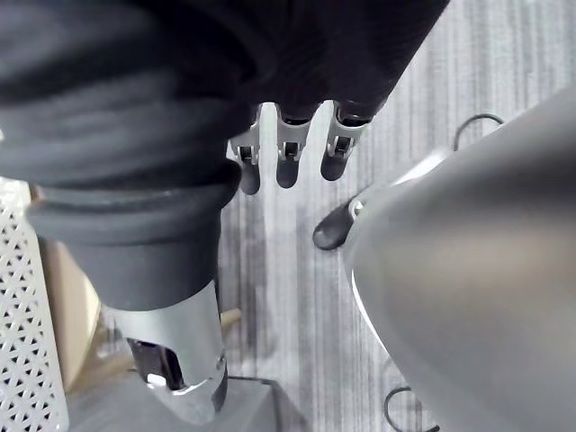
How far off is the spot at (215,344) from whoever took this picture (mm)? Leave out the unit.
74
How much distance separates the camera from the spot at (460,172) (mm)? Leave out the unit.
92
Please tell me the depth of the spot at (231,282) as seen from the camera. Measure in mm. Leave out the unit.
664
